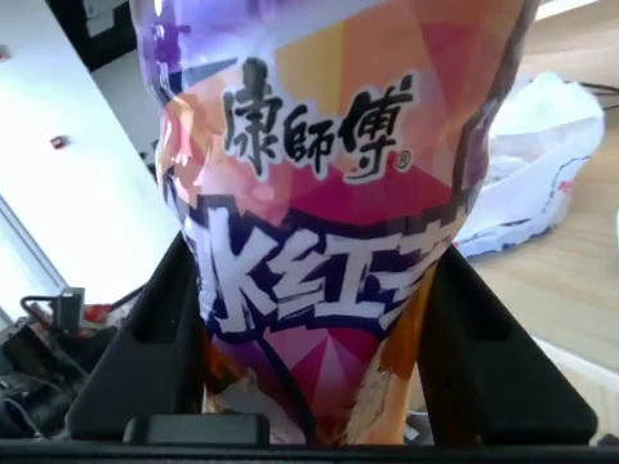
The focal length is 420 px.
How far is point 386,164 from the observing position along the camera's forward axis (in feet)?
0.205

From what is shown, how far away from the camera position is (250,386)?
82 mm

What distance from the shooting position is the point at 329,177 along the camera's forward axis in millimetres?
62

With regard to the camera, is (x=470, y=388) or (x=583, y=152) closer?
(x=470, y=388)

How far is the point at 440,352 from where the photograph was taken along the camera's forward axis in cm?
8.8

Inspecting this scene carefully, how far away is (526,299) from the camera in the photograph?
38.5 cm

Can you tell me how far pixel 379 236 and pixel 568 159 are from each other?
0.446 m

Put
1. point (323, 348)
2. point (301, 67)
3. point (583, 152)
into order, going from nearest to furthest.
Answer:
point (301, 67) < point (323, 348) < point (583, 152)

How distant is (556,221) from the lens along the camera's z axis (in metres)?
0.452

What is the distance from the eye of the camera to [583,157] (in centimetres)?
43.5

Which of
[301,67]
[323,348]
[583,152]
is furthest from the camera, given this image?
[583,152]

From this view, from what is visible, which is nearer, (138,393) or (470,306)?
(138,393)

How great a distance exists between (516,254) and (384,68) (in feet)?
1.441

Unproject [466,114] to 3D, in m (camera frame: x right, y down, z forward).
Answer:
(0.023, -0.017, 0.064)

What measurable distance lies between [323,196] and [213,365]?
0.141 ft

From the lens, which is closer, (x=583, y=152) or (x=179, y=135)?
(x=179, y=135)

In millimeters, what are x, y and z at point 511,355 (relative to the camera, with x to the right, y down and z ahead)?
(36, 22, 79)

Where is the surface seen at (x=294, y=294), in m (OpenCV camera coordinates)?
(-0.003, 0.011, 0.071)

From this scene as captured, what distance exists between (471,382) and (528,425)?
1.0cm

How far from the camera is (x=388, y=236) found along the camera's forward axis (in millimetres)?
68

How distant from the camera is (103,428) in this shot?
6.1 cm

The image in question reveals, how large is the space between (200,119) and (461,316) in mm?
64
